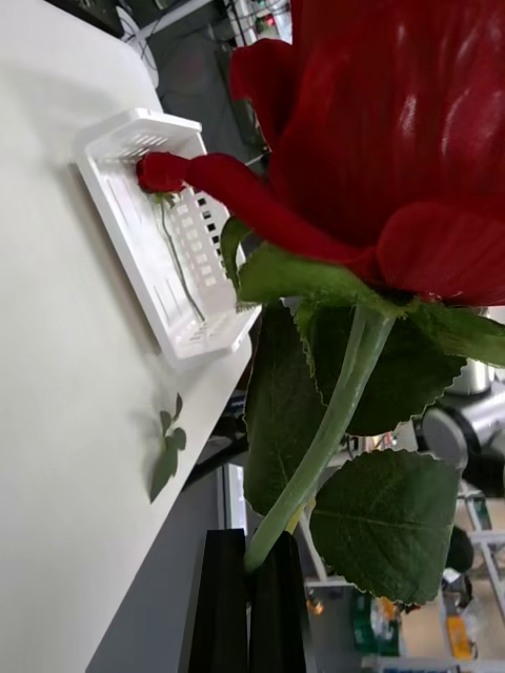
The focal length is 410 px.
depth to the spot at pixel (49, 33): 600 millimetres
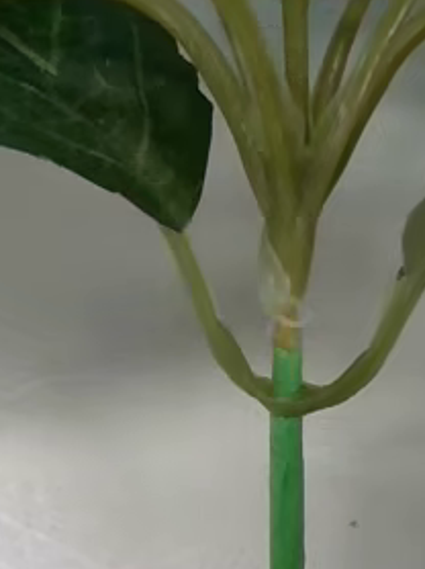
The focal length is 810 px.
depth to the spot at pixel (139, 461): 123 millimetres
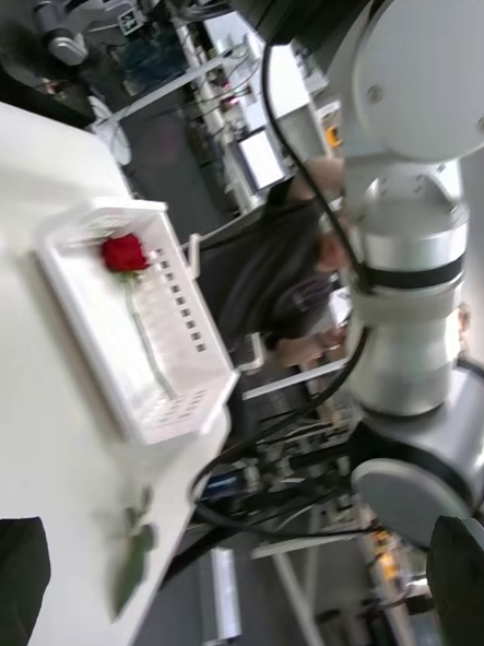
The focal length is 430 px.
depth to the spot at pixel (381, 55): 179 millimetres
